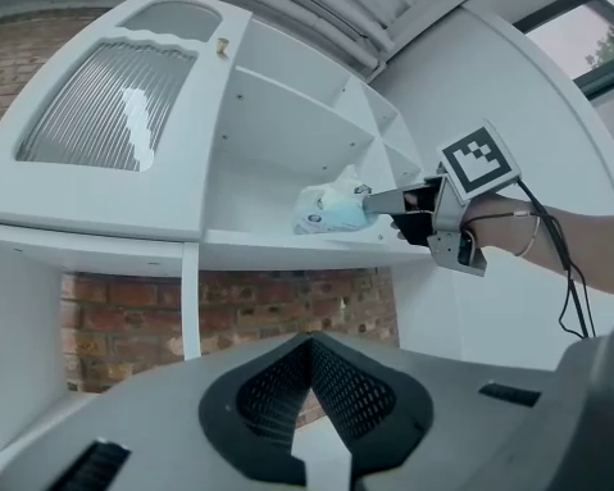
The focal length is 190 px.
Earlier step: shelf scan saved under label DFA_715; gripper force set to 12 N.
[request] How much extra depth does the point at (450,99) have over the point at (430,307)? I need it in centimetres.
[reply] Around 15.9 centimetres, I think.
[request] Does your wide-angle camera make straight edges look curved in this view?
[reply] Yes, the straight edges of the cabinet look bent by the lens.
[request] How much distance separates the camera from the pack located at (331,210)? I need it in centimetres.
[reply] Looks like 27.0 centimetres.
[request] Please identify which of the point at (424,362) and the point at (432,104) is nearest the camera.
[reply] The point at (424,362) is closer.
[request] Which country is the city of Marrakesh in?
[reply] Morocco
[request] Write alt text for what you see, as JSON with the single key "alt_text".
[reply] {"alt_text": "A hand-held gripper with a square black-and-white marker holds a soft plastic pack at the open shelf of a white cabinet, with a brick wall behind."}
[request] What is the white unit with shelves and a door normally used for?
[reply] Storing household items
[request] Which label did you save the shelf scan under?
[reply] DFA_715
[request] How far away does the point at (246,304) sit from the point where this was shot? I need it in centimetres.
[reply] Roughly 48.2 centimetres from the viewpoint.
